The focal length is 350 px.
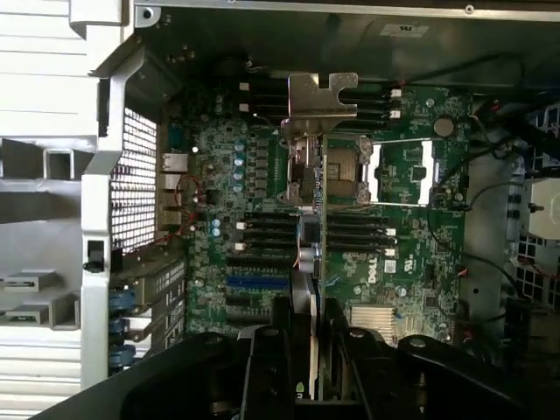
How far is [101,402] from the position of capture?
72 mm

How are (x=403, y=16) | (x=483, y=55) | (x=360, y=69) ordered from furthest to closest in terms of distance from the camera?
(x=360, y=69), (x=483, y=55), (x=403, y=16)

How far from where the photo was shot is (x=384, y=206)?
0.350 meters

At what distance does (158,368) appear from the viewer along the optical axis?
3.40 inches

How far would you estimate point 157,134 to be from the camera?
0.314 metres

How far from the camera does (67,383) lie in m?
0.387

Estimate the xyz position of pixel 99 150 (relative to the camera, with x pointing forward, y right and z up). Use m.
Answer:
(0.217, -0.114, 0.040)

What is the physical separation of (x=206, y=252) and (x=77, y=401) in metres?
0.287

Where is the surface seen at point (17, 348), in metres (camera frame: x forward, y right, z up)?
(0.385, -0.296, -0.152)

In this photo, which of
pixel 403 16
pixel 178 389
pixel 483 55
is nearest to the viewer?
pixel 178 389

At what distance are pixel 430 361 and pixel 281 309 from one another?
0.058m

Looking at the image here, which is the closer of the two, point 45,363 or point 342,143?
point 342,143

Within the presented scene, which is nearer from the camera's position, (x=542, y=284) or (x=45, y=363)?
(x=542, y=284)

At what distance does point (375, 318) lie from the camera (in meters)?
0.350

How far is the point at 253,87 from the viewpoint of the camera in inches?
13.48

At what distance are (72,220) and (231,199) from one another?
7.01 inches

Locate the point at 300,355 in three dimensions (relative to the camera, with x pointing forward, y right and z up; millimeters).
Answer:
(132, 8, -54)

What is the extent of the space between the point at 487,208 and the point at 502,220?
0.021 meters

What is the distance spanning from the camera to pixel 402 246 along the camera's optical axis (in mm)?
352

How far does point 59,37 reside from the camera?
36.9 centimetres

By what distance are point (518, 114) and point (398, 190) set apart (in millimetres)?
142

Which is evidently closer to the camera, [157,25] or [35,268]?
[157,25]

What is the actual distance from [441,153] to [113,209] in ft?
0.998
